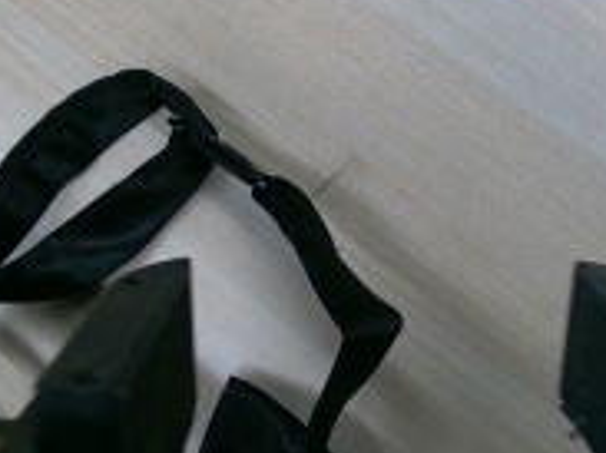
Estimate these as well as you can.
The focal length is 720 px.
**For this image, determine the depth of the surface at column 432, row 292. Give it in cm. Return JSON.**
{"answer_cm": 14.2}

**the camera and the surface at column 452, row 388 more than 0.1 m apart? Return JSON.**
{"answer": true}

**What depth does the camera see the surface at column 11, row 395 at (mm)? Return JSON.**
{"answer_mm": 157}

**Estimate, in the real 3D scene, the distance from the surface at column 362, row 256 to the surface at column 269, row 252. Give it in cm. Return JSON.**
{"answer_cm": 1.9}

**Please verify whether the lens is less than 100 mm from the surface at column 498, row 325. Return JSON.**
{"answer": false}

